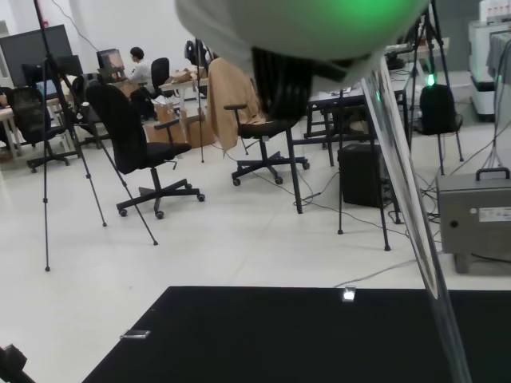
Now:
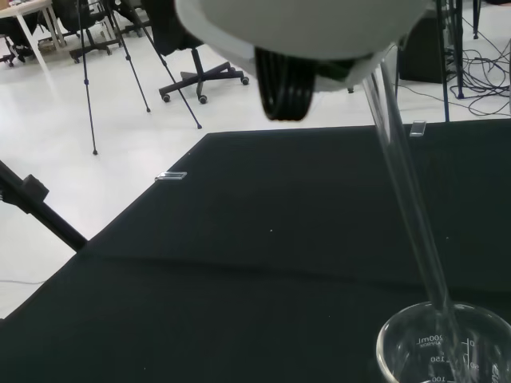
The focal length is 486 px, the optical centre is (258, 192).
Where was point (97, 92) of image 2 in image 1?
[53, 204]
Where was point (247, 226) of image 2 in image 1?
out of view
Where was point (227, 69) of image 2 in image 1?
[184, 186]
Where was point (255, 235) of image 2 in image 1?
out of view
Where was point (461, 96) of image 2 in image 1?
[398, 222]
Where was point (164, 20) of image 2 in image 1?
[126, 143]
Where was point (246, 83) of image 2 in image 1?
[202, 200]
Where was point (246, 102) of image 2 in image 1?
[202, 218]
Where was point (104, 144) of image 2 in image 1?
[58, 259]
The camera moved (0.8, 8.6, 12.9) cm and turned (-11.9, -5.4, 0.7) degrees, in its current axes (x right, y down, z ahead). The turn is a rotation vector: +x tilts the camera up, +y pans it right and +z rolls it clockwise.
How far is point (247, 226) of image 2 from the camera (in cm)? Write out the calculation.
Match in image 1: out of view, so can't triangulate
Depth ≈ 55.1 cm
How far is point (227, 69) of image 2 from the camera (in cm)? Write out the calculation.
Match in image 1: (184, 186)
Lens distortion: small
Corrected for the turn = (184, 186) rotated by (11.9, 5.4, -0.7) degrees = (229, 84)
Disparity in y = 84 − 69 = 15 px
Pixels from centre = 84 − 192 = -108 px
Depth = (focal length × move down − pixels from centre × move ahead) ÷ disparity = (486 × 8.6 − (-108) × 12.9) ÷ 15 = (4179.6 − (-1393.2)) ÷ 15 = 5572.8 ÷ 15 = 371.5 cm
